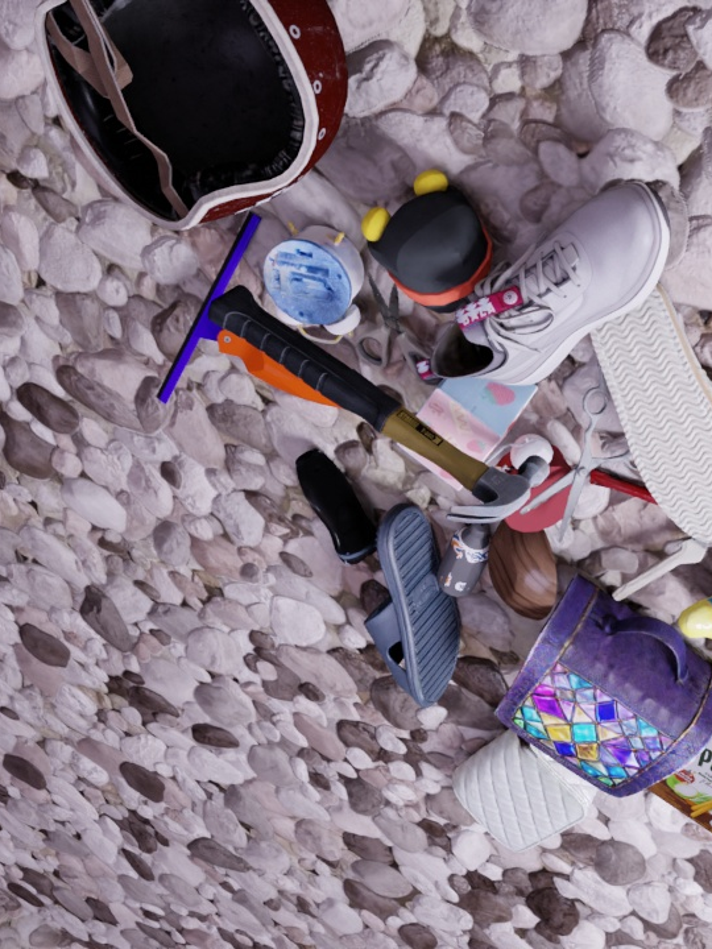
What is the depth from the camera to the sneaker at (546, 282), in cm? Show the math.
Edges: (424, 380), (659, 194)
Physical size parallel to the image plane ≈ 25.1 cm
Size in pixels = √((659 - 424)² + (380 - 194)²) = 300 px
Focal length ≈ 1210 px
Distance from the camera = focal length × physical size / size in pixels = 1210 × 25.1 / 300 = 101.2 cm
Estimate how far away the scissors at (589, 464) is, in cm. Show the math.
Edges: (590, 363), (645, 501)
Physical size parallel to the image plane ≈ 14.0 cm
Size in pixels = √((645 - 590)² + (501 - 363)²) = 149 px
Distance from the camera = focal length × physical size / size in pixels = 1210 × 14.0 / 149 = 113.7 cm
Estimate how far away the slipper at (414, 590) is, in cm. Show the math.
Edges: (381, 519), (439, 699)
Physical size parallel to the image plane ≈ 21.6 cm
Size in pixels = √((439 - 381)² + (699 - 519)²) = 189 px
Distance from the camera = focal length × physical size / size in pixels = 1210 × 21.6 / 189 = 138.3 cm
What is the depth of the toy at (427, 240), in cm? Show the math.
Edges: (372, 207), (453, 311)
Physical size parallel to the image plane ≈ 11.7 cm
Size in pixels = √((453 - 372)² + (311 - 207)²) = 132 px
Distance from the camera = focal length × physical size / size in pixels = 1210 × 11.7 / 132 = 107.2 cm
